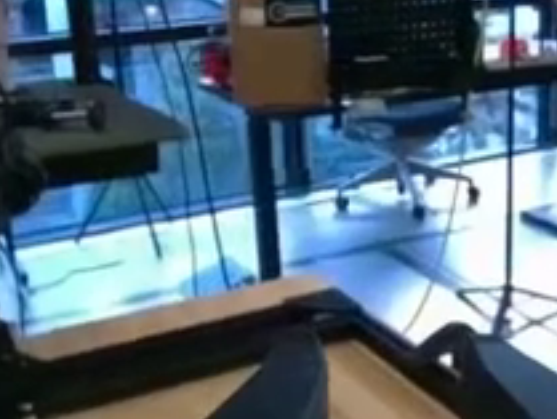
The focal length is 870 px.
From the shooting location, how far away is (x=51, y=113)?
1.22 meters

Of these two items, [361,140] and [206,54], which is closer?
[206,54]

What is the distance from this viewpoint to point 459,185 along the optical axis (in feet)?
13.54

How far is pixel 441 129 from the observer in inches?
156.19

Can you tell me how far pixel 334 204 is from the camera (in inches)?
163.30

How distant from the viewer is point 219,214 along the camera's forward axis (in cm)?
376.4

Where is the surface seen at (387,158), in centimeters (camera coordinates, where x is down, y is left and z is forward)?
(-24.8, -54.4, 421.7)

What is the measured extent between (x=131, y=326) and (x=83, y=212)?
289.8cm

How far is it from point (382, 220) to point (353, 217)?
14.7cm

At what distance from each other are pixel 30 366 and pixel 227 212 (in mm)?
3031

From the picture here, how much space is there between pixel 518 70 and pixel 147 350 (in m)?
2.21

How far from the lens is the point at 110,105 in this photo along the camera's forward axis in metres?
1.30

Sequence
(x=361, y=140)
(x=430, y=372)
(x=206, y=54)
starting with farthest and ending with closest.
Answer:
(x=361, y=140), (x=206, y=54), (x=430, y=372)

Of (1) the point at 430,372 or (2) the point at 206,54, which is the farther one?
(2) the point at 206,54

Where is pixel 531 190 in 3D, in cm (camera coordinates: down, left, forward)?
(-8.8, -119.9, 400.7)

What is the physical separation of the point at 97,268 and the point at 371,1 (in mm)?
1620

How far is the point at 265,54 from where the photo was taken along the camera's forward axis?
2501 millimetres

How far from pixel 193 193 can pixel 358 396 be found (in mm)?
3081

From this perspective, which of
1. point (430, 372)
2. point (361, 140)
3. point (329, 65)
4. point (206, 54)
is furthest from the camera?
point (361, 140)

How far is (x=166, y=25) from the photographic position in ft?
11.75

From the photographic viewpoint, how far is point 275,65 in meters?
2.51

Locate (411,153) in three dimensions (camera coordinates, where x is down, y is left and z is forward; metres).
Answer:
(-0.264, -0.637, 4.057)
